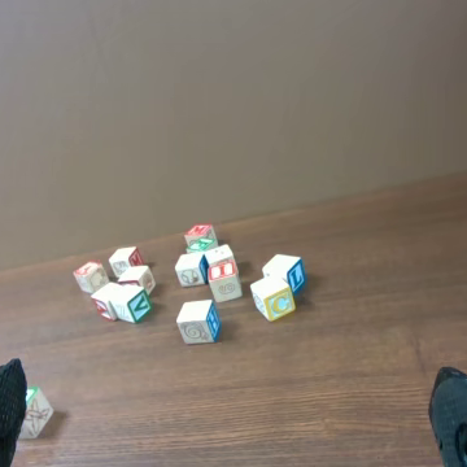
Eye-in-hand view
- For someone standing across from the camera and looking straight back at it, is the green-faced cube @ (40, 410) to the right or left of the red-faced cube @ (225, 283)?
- right
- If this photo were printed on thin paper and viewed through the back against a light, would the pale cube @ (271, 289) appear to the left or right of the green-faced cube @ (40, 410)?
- left
